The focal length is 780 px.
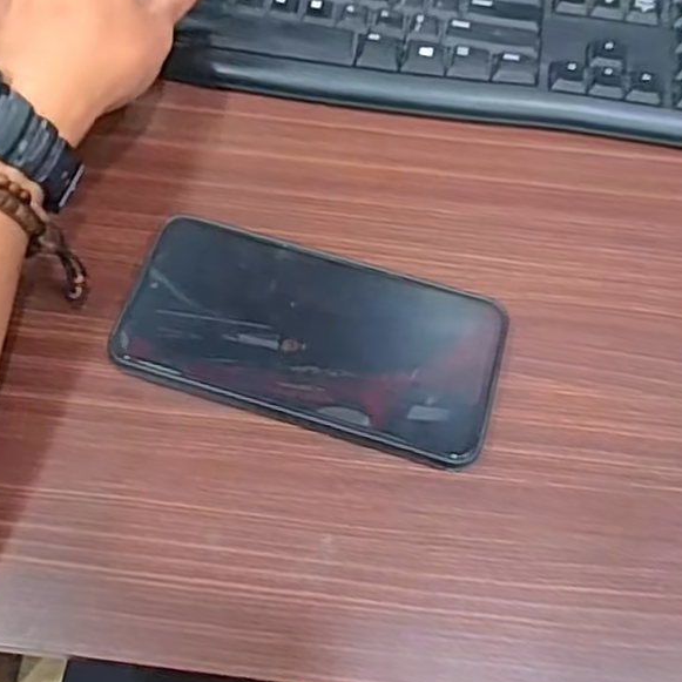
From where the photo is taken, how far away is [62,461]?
31.6 centimetres

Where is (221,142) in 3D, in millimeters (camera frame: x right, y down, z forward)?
(-62, -102, 398)

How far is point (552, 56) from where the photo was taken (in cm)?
41.3

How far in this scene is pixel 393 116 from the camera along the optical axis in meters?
0.41

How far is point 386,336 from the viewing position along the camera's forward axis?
0.34 m

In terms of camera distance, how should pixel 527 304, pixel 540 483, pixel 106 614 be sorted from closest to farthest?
1. pixel 106 614
2. pixel 540 483
3. pixel 527 304

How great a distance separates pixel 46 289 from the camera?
13.74 inches

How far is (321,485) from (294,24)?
0.25 m

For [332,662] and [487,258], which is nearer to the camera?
[332,662]

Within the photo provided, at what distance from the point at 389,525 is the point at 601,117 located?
236mm

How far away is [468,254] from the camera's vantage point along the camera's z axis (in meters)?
0.38

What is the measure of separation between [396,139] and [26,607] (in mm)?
277

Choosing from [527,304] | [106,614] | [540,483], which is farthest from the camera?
[527,304]

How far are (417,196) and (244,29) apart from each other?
0.429 feet

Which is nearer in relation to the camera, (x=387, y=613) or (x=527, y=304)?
(x=387, y=613)

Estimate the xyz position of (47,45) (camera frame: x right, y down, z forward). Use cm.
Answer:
(-11.7, -11.8, 30.4)

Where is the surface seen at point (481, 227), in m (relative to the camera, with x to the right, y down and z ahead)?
(0.068, -0.055, 0.383)

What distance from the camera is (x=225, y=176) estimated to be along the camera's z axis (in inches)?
15.37

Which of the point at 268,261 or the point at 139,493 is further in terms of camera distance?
the point at 268,261

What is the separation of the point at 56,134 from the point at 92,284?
79 mm

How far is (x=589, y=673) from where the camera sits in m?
0.29

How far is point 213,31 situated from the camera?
40.9 cm

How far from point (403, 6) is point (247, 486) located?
272 mm
